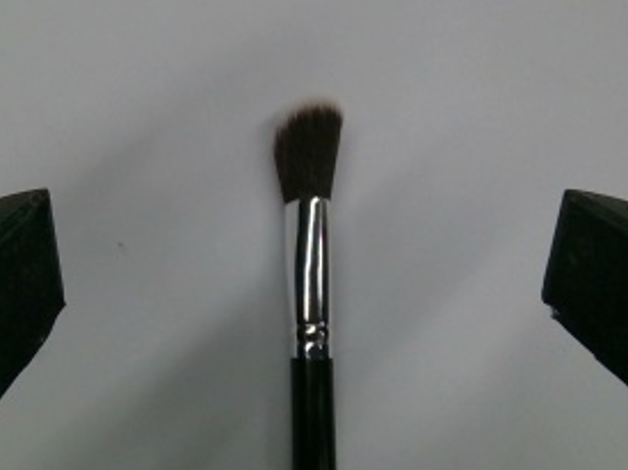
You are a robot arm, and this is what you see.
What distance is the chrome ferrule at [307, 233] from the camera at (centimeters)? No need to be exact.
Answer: 15
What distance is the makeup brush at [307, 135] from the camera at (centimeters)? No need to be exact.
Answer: 15
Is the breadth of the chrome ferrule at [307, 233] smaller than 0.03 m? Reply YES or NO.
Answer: YES
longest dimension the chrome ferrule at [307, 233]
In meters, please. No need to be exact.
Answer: 0.05
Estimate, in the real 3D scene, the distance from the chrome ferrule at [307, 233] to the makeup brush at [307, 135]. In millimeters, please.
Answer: 30
